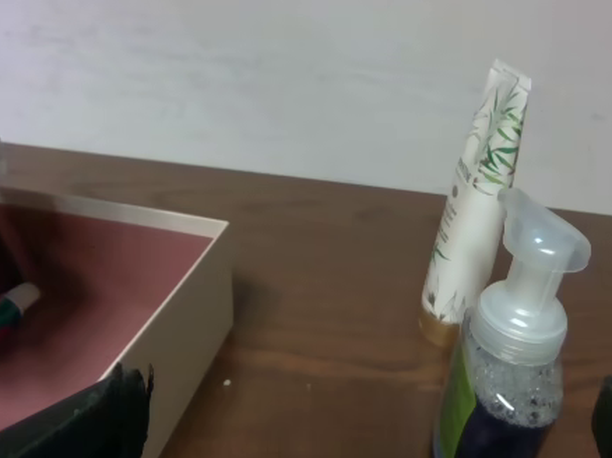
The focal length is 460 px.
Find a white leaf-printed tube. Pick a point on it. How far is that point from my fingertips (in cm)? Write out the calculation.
Where the fingertips would meet: pixel (367, 410), depth ~ 9.5 cm
White leaf-printed tube: pixel (464, 252), depth ~ 31.4 cm
Ahead = object depth - fingertip depth = 31.4 - 9.5 = 21.9 cm
Right of the fingertips ~ 6.6 cm
Down from the fingertips ~ -2.9 cm
Total distance = sqrt(ahead**2 + right**2 + down**2) = sqrt(21.9**2 + 6.6**2 + (-2.9)**2) = 23.1 cm
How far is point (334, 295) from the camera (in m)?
0.402
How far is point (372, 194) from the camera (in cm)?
59.0
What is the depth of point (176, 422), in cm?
26.6
